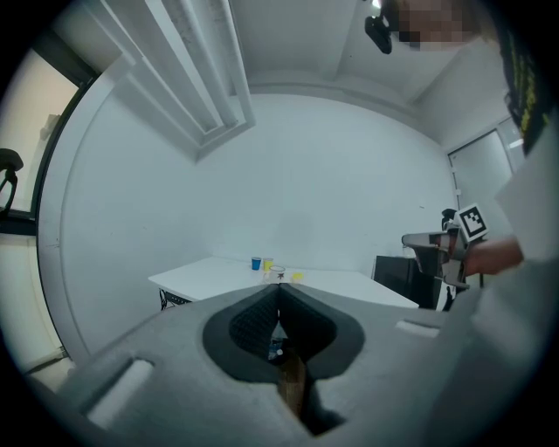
Between the spot at (341, 289) and the spot at (198, 254), the one that comes first in depth is the spot at (341, 289).
Comparing the spot at (324, 106) with the spot at (240, 269), the object at greater depth is the spot at (324, 106).
From the look of it, the spot at (177, 140) is 81.8 cm from the camera.
The distance between the lens and the spot at (271, 209) is 103.8 cm.
Relative to the camera, the spot at (186, 172) sits at a depth of 100.7 cm.
